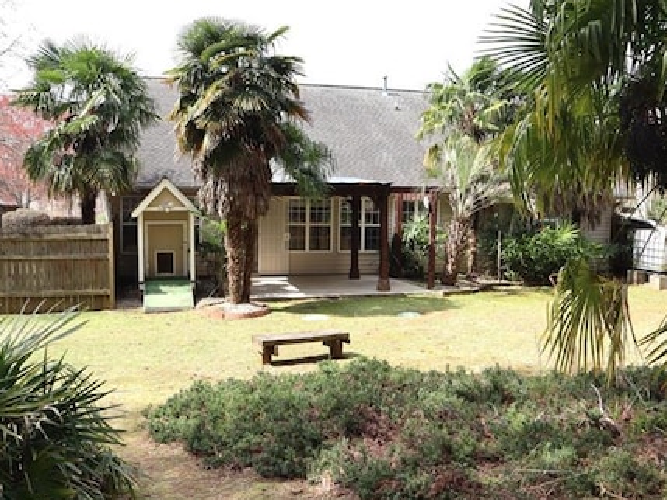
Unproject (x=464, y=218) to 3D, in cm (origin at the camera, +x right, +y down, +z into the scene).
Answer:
(337, -83, 1603)

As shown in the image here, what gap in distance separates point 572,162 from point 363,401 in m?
3.04

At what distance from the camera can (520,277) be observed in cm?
1750

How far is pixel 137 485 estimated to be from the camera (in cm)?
468

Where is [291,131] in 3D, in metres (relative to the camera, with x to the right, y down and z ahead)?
(-0.91, -2.56, 13.08)

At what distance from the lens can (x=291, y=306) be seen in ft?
44.6

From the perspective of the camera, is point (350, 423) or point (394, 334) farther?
point (394, 334)

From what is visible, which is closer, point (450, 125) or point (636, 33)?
point (636, 33)

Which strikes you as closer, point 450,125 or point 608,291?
point 608,291

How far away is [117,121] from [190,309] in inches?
175

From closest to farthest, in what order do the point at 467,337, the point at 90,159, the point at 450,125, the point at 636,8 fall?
the point at 636,8 → the point at 467,337 → the point at 90,159 → the point at 450,125

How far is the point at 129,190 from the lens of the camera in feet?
45.6

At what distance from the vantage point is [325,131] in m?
19.7

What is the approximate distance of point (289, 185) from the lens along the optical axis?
1491cm

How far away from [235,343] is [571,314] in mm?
6082

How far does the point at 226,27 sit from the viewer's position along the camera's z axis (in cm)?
1155

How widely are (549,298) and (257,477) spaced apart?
12.0 meters

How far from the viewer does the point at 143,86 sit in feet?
45.4

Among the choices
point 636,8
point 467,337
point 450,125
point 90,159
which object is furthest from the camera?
point 450,125

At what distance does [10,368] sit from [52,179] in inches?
409

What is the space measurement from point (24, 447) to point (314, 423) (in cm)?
252

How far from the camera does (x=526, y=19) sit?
229 inches

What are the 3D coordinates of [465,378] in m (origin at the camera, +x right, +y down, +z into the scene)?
(1.40, 1.36, 6.56)
